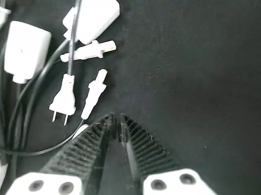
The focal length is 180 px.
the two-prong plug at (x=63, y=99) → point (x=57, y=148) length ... 5.9 centimetres.
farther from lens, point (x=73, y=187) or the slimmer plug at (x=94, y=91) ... The slimmer plug at (x=94, y=91).
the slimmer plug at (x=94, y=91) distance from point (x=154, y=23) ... 9.0 centimetres.
